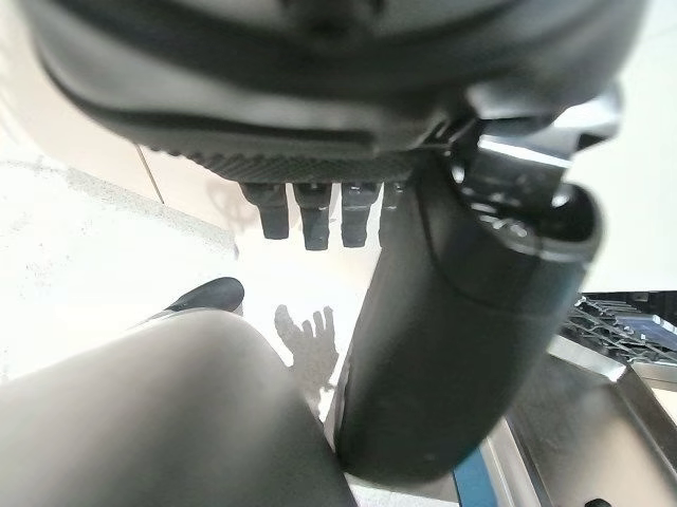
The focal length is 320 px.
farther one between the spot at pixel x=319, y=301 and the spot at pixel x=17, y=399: The spot at pixel x=319, y=301.
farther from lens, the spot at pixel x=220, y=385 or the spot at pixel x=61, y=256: The spot at pixel x=61, y=256.
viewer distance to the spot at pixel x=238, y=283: 61.4 cm.
